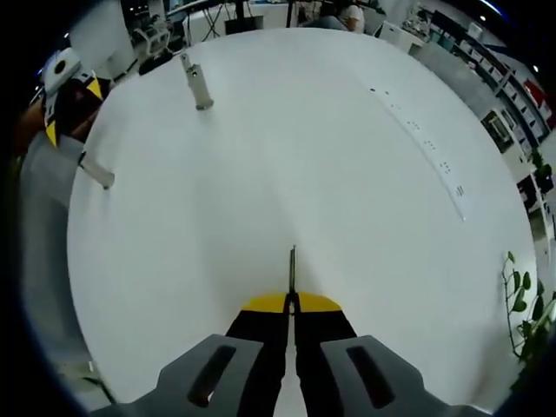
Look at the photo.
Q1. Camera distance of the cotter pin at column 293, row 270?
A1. From where the picture was taken, the cotter pin at column 293, row 270 is about 0.142 meters away.

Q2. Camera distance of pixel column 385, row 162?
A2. From where the picture was taken, pixel column 385, row 162 is about 0.188 meters away.

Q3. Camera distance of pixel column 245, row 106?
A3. From where the picture was taken, pixel column 245, row 106 is about 0.209 meters away.

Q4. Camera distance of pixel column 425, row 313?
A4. From where the picture was taken, pixel column 425, row 313 is about 0.128 meters away.

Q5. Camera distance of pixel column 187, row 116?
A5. From where the picture was taken, pixel column 187, row 116 is about 0.202 meters away.

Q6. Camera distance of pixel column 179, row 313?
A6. From where the picture was taken, pixel column 179, row 313 is about 0.123 meters away.

